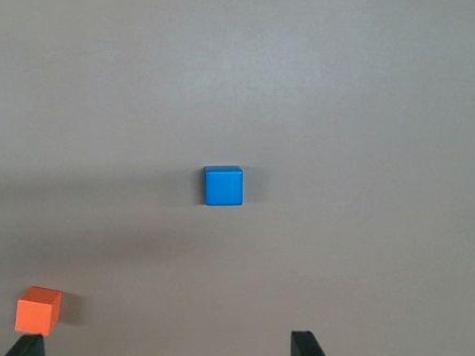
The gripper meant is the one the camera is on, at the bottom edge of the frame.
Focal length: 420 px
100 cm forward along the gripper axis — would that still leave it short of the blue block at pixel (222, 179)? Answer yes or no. no
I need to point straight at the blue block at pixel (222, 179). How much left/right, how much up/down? right by 5.1 cm, up by 2.3 cm
